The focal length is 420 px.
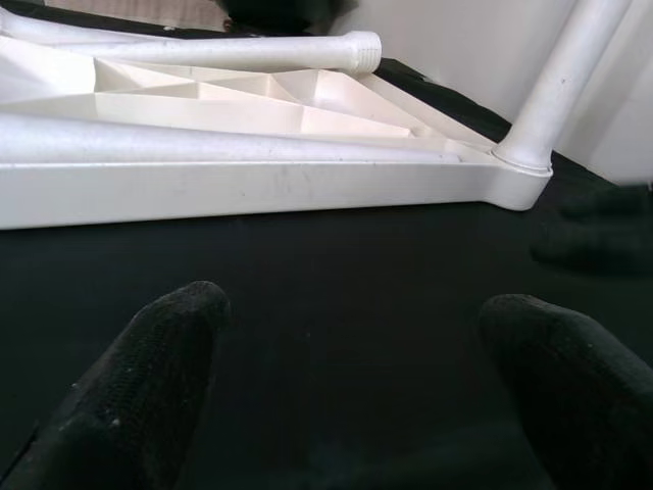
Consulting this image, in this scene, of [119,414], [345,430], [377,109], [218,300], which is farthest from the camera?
[377,109]

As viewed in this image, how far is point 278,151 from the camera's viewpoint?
28.5 cm

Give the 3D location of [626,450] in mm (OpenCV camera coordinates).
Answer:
(42, 29, 60)

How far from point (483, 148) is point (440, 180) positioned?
9.3 centimetres

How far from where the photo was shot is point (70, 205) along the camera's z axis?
9.18 inches

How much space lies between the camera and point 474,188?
0.387 m

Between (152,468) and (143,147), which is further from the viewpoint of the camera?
(143,147)

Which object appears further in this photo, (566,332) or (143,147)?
(143,147)

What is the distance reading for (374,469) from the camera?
0.521 feet

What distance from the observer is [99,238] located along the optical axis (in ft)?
0.770

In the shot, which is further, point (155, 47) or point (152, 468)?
point (155, 47)

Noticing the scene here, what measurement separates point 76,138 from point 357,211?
19.4cm

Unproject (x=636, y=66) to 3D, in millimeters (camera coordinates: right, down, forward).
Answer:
(386, -228, 531)

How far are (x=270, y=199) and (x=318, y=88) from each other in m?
0.329

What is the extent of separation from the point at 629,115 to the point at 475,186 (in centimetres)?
31.6

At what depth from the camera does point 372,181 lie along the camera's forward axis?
32.5 cm

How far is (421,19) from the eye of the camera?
92.3 cm

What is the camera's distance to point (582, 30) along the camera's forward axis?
34.6 centimetres

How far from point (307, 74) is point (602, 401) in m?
0.551

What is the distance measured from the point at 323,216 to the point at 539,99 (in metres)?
0.232

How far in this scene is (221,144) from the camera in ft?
0.867

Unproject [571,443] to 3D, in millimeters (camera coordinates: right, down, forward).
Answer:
(40, 33, 69)

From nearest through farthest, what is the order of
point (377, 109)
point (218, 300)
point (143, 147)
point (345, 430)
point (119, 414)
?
point (119, 414) → point (218, 300) → point (345, 430) → point (143, 147) → point (377, 109)
